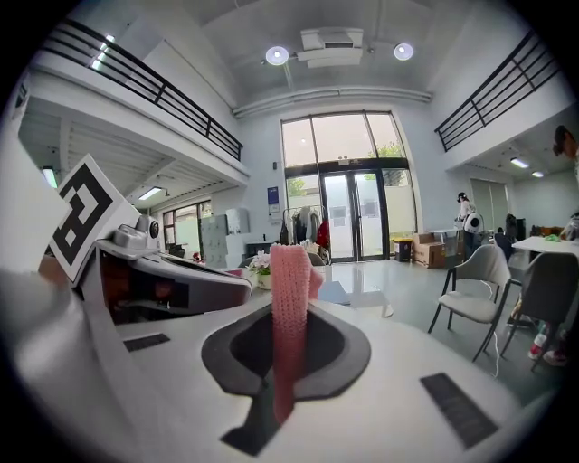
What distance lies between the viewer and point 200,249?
13.488 ft

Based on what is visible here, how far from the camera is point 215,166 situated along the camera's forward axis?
2.536m

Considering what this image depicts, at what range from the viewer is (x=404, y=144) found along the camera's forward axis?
281.2cm

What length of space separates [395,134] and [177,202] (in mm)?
7875

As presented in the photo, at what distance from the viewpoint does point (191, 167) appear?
273.8 cm

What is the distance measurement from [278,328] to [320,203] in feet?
12.100

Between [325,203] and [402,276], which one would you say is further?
[325,203]

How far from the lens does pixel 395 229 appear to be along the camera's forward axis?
3.087 m

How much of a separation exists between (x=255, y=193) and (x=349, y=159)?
282.6cm

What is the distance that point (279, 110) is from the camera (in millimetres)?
3410

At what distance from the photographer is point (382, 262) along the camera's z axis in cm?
300.8

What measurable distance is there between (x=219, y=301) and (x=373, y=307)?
524 mm

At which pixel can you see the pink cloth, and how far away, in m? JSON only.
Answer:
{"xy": [289, 298], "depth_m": 0.074}

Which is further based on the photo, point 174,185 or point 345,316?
point 174,185

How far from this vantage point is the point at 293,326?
72mm

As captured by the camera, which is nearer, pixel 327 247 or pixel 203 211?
pixel 327 247

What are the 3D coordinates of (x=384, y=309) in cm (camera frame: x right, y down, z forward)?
(32.5, 28.0, 38.2)

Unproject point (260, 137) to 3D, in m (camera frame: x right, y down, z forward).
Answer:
(-0.983, -2.861, 3.659)
